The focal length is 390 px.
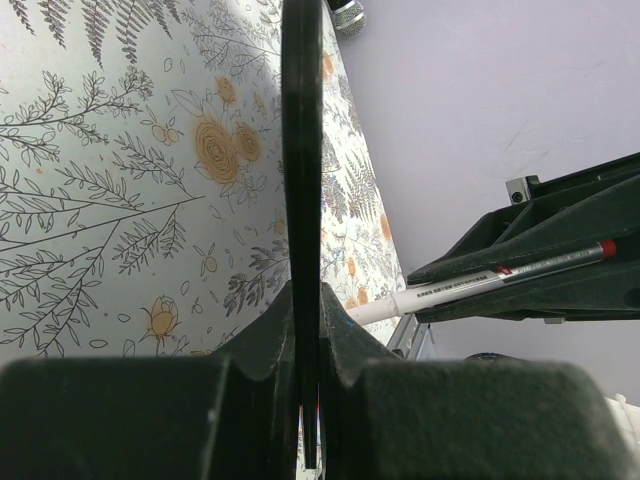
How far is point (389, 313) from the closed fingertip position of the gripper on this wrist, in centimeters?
3.6

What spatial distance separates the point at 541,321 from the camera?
60.0 cm

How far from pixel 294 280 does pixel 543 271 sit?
0.411 feet

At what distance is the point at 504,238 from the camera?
173mm

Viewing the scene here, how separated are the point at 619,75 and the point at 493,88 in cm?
14.7

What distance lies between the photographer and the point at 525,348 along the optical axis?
24.34 inches

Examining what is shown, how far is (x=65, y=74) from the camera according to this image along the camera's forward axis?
168mm

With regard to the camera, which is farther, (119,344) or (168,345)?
(168,345)

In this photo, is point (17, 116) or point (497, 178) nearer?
point (17, 116)

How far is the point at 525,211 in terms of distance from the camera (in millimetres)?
189

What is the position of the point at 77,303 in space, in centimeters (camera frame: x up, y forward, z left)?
(-2.3, 15.1, 9.1)

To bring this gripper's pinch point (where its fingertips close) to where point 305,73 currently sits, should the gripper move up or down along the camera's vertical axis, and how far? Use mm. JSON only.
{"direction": "up", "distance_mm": 42}

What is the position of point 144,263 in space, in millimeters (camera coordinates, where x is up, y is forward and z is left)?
(-9, 183, 79)

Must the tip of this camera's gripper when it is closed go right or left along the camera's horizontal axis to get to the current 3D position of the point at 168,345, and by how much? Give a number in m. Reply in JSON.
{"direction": "left", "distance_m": 0.067}

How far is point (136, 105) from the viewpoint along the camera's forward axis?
0.658 ft

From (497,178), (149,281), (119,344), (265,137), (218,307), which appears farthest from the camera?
(497,178)

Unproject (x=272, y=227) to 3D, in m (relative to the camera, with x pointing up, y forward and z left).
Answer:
(0.012, 0.294, 0.030)

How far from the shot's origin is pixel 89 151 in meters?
0.171

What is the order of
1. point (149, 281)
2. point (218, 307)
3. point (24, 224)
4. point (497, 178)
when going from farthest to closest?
1. point (497, 178)
2. point (218, 307)
3. point (149, 281)
4. point (24, 224)

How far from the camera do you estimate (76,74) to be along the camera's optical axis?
173 mm

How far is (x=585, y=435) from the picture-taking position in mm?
29

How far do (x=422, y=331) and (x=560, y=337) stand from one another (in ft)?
0.674

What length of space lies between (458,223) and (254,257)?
437mm

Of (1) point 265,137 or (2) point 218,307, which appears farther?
(1) point 265,137

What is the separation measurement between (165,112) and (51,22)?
6.3 cm

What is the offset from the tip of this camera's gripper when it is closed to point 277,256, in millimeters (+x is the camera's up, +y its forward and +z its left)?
(8, 142, 24)

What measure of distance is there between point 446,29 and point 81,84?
1.782ft
